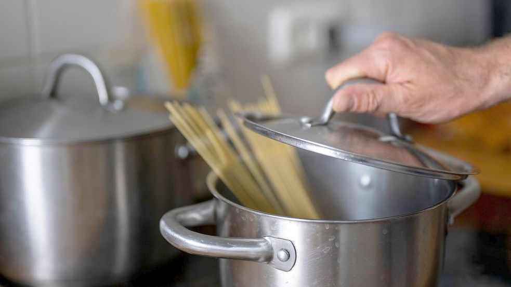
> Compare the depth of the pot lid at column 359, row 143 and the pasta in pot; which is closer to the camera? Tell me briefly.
The pot lid is nearer.
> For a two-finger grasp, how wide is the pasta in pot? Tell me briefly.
roughly 8.6cm
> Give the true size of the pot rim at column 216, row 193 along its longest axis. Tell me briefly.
around 19.7cm
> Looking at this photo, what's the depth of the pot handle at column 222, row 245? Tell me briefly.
It's 64.2cm away.
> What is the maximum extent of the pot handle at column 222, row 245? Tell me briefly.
It's 10.3cm long.
